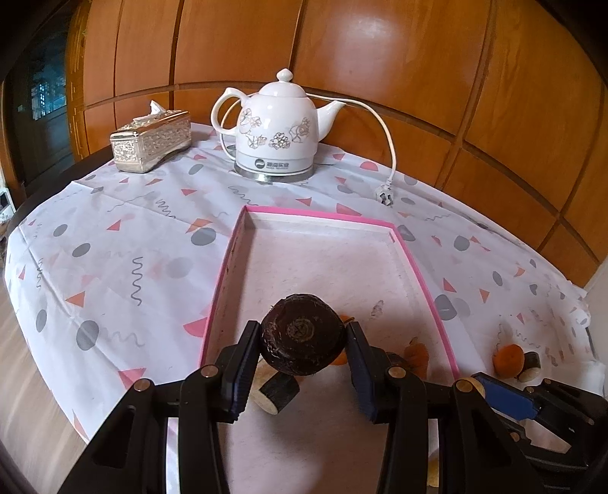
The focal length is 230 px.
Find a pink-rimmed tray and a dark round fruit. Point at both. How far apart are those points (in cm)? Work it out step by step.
Pink-rimmed tray: pixel (355, 263), depth: about 25.4 cm
Dark round fruit: pixel (303, 336), depth: about 10.4 cm
Gap across the image: about 6.9 cm
Depth gap = 25.4 - 10.4 = 15.0 cm
Distance = sqrt(gap across the image^2 + depth gap^2) = sqrt(6.9^2 + 15.0^2) = 16.5 cm
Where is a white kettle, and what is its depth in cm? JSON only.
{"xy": [279, 129], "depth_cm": 31.3}
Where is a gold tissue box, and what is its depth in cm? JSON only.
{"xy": [144, 141], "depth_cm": 32.6}
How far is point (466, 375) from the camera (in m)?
0.168
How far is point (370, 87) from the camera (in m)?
0.357
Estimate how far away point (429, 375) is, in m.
0.168
